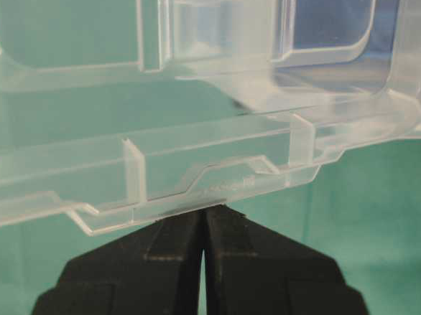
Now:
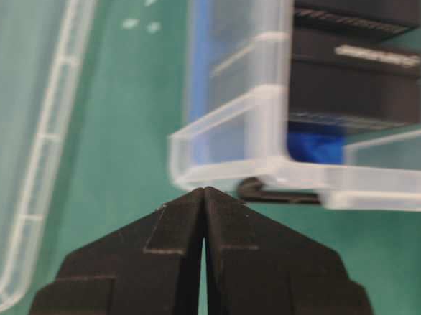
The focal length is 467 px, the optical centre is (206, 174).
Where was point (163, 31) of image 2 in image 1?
out of view
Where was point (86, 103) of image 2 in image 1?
out of view
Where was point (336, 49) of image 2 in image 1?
out of view
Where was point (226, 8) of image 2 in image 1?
out of view
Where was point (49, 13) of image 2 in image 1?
out of view
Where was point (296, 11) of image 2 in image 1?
out of view
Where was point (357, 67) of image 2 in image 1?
out of view
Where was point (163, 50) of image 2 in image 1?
out of view
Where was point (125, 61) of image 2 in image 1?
out of view
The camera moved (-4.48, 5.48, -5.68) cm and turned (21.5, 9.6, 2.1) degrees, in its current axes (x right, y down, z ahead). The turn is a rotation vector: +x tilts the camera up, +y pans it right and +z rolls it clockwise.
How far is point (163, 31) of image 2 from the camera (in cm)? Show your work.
Match in image 1: out of view, so can't triangulate
Depth ≈ 40.6 cm
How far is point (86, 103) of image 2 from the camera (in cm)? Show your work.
Match in image 1: out of view, so can't triangulate
Depth ≈ 37.8 cm
